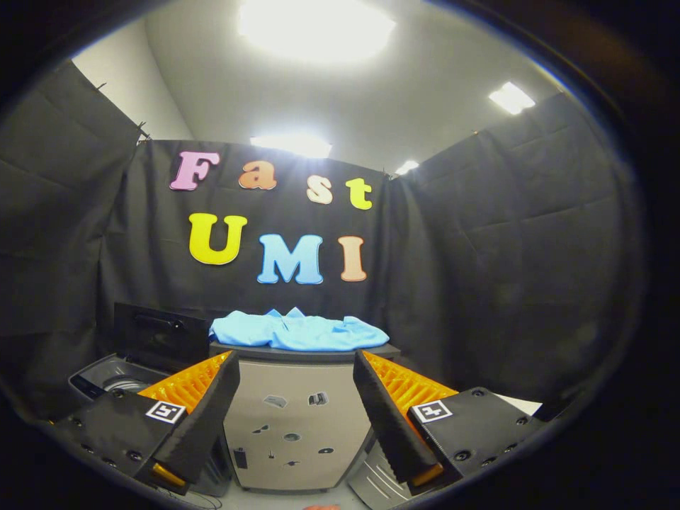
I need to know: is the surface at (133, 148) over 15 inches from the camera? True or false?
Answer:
true
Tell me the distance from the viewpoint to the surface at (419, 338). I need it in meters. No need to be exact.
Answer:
1.10
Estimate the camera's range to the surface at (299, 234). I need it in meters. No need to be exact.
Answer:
1.30
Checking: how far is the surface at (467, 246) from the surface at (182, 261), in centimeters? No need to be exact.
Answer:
143
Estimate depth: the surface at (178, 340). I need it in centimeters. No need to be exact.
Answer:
50
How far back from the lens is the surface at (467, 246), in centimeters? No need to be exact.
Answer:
100
